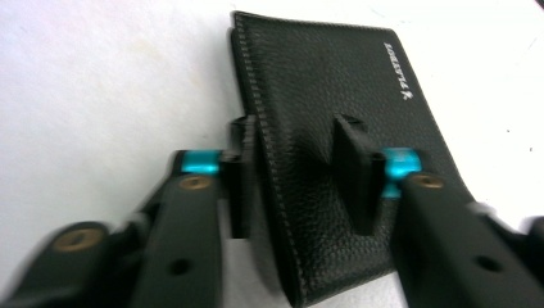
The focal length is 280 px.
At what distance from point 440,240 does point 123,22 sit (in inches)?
5.23

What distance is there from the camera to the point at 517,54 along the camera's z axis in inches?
8.37

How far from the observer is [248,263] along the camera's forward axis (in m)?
0.10

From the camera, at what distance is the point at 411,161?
0.273 feet

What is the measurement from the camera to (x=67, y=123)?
0.10 meters

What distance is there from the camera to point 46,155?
0.09 m

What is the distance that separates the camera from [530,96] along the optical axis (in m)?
0.20

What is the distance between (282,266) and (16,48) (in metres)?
0.12

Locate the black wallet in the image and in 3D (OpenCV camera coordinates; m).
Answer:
(311, 89), at (0.016, -0.026, 0.112)

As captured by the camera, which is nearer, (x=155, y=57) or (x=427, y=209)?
(x=427, y=209)

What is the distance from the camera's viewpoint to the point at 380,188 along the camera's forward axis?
83mm

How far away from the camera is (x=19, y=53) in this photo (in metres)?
0.10

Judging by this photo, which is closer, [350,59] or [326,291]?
[326,291]

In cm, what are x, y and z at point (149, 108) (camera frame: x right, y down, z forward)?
(-4.6, -1.7, 10.6)

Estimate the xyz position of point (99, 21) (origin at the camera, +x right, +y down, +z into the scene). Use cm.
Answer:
(-6.9, -5.3, 11.1)

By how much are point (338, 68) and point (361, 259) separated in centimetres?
7.9

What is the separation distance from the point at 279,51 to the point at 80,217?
92 millimetres

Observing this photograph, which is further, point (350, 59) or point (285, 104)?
point (350, 59)
